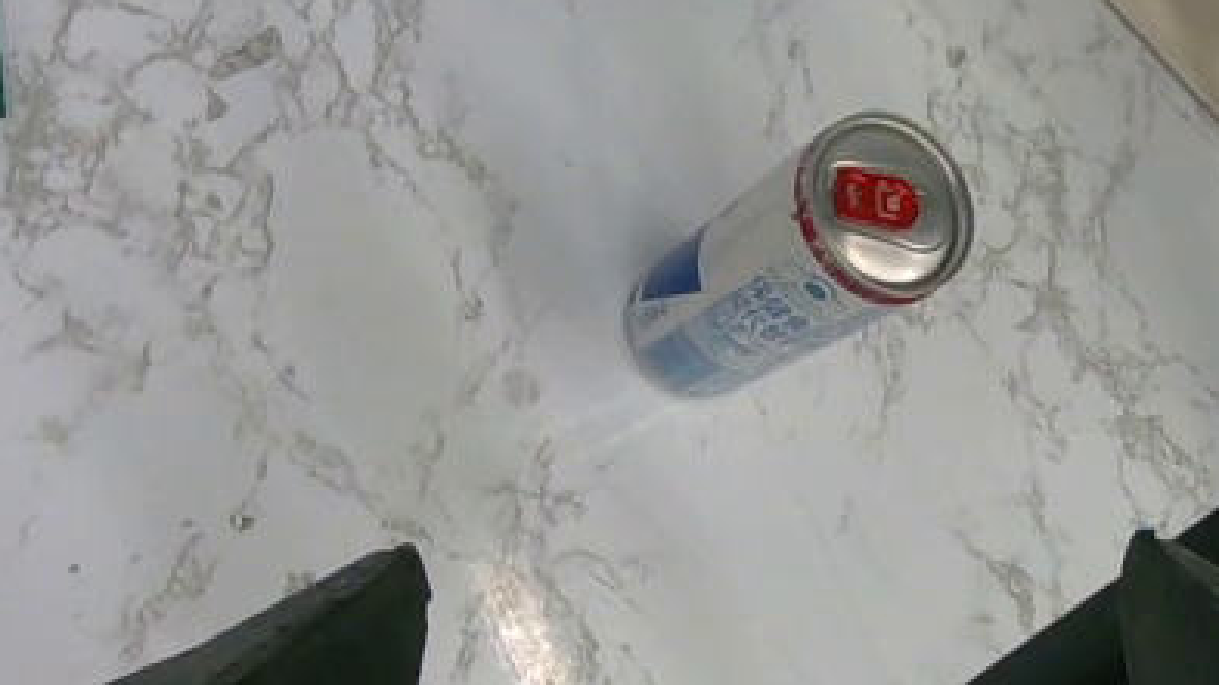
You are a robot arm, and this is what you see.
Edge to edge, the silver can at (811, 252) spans 0.050 m.
